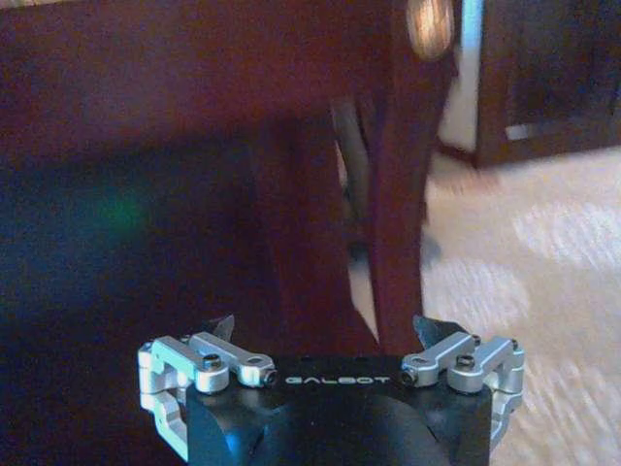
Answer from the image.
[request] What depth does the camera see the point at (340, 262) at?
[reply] The camera is separated from the point at (340, 262) by 914 mm.
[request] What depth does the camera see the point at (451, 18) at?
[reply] The camera is separated from the point at (451, 18) by 323 mm.
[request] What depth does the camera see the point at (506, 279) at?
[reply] The camera is separated from the point at (506, 279) by 1112 mm.
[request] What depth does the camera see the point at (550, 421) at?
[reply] The camera is separated from the point at (550, 421) by 718 mm.
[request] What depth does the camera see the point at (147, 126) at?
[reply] The camera is separated from the point at (147, 126) by 301 mm.
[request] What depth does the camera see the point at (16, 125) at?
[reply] The camera is separated from the point at (16, 125) by 277 mm.
